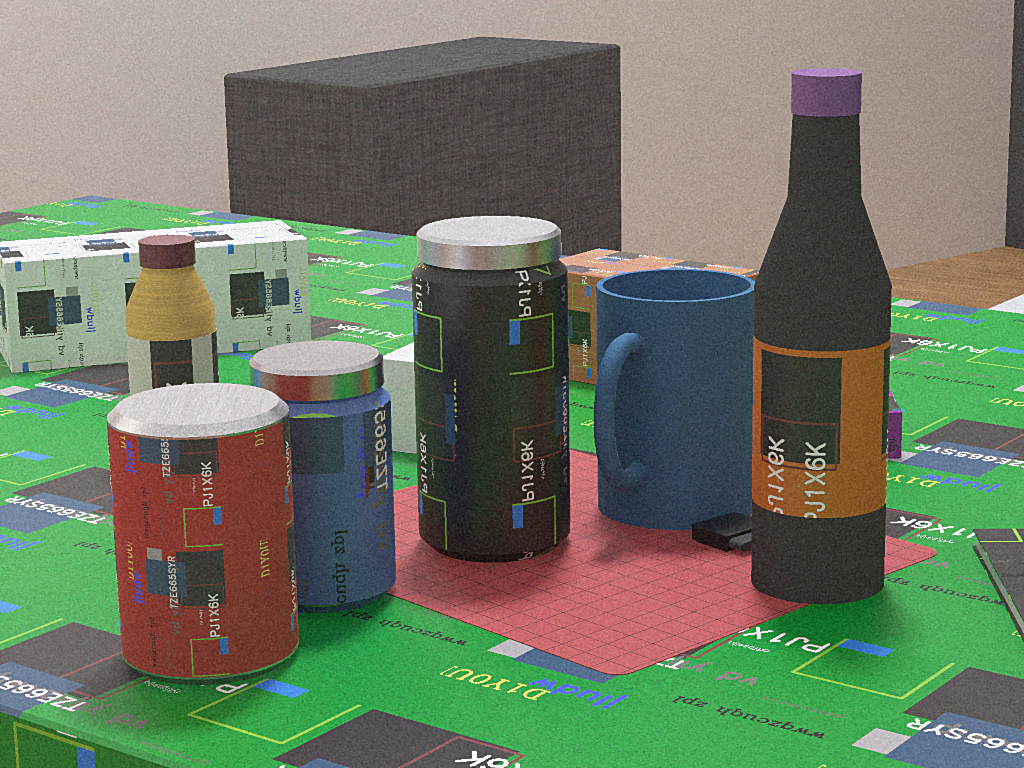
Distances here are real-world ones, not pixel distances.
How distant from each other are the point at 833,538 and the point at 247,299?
58.9cm

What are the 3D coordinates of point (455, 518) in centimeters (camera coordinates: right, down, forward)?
(-2.6, 6.3, 104.6)

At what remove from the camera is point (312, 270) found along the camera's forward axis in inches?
68.14

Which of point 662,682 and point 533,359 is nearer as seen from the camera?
point 662,682

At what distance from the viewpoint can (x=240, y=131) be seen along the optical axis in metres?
3.02

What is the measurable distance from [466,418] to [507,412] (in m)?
0.02

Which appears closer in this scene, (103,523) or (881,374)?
(881,374)

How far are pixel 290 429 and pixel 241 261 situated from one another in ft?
1.67

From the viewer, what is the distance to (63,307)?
1.43m

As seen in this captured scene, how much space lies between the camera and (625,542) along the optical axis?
107.9cm

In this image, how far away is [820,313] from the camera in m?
0.96

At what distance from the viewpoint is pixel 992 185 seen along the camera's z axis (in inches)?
190.12

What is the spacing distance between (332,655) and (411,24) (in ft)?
9.68

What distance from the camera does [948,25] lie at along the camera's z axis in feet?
15.24

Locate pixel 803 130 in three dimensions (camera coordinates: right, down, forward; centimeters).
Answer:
(12.5, -10.8, 95.9)

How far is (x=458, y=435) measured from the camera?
1.03 metres

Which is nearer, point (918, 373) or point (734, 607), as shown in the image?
point (734, 607)
